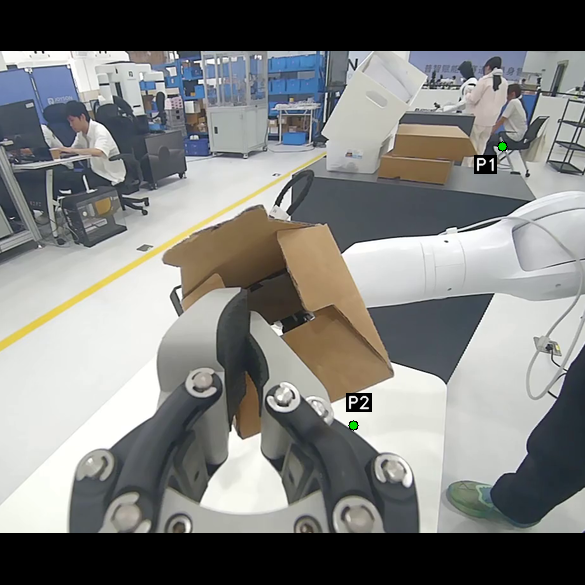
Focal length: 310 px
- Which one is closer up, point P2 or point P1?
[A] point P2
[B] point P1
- [A] point P2
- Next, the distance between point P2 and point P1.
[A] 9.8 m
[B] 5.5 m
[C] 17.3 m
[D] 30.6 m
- [B] 5.5 m
